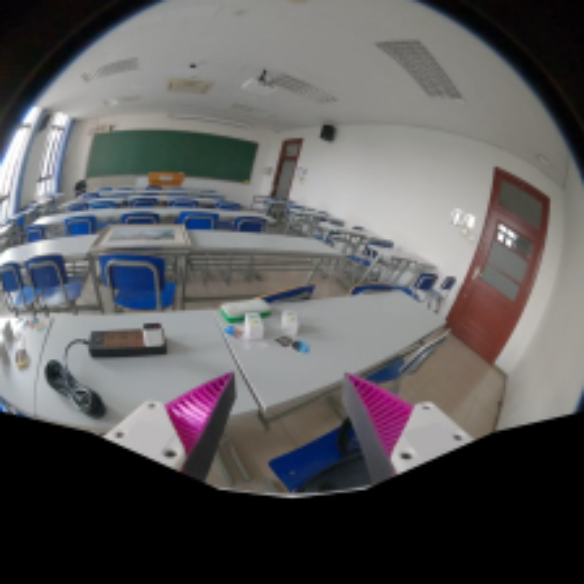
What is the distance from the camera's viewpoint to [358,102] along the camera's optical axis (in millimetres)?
2757

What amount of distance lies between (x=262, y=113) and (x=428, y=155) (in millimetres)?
4119

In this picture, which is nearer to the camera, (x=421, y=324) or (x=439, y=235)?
(x=421, y=324)

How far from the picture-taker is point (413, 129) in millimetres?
2950

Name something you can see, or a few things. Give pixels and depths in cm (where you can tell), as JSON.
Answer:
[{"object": "green chalkboard", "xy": [173, 157], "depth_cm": 502.6}, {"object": "black cable", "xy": [74, 387]}, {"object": "white desk", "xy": [222, 361], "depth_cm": 53.5}, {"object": "blue chair seat", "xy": [314, 465], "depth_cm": 65.0}, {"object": "brown door", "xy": [496, 262]}]

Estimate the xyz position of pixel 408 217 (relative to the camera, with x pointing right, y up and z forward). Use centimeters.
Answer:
(201.7, 128.1, 347.2)

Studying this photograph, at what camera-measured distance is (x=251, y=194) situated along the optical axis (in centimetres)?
718.0

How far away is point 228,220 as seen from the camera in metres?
2.300

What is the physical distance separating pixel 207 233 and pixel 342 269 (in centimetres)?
289.6

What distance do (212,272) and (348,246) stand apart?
2.432 metres

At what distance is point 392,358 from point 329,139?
5.379 m

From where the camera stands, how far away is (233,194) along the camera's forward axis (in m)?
6.768

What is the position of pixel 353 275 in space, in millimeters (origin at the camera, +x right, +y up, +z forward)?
(946, 251, 3459)

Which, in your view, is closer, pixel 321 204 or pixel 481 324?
pixel 481 324

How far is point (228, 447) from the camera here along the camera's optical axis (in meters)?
1.014

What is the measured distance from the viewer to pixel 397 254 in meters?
3.034

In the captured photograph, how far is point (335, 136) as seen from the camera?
14.782 feet
